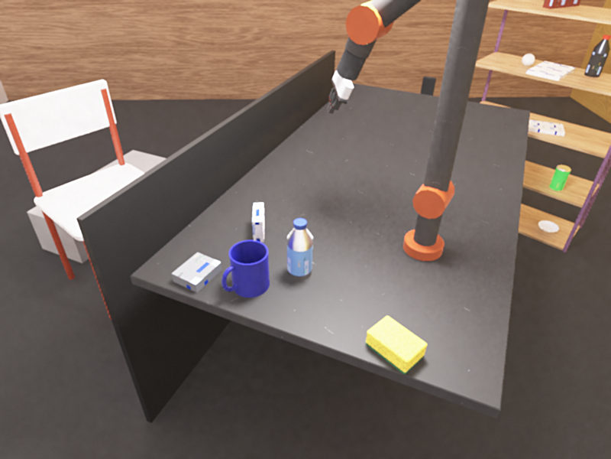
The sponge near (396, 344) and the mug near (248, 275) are 0.35 meters apart.
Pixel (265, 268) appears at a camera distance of 1.03 meters.
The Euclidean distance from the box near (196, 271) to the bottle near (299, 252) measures 0.26 meters.
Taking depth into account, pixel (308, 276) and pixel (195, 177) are 0.55 meters apart.
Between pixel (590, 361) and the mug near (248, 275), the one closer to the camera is the mug near (248, 275).
